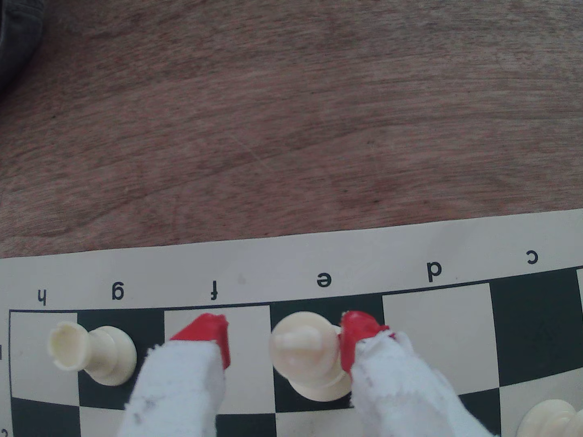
### What's the z-distance of the point at 389,273 from the camera in centimetres? Leave out the unit.
16.2

### Looking at this photo, what's the depth of the point at 188,97 in centimetres? Leave out the unit.
19.7

### Estimate the camera's range to the point at 183,250. Give it in centimetres. Leave out the unit.
17.3

### How far into the scene is the point at 581,75, counting from the camera in centimetres? Leave out the unit.
18.1

### The point at 7,92 is further than the point at 446,95 by how much in centimetres? Leave out the unit.
3.4

### What's the depth to the point at 399,48 in centimetres? Leave out the unit.
19.4

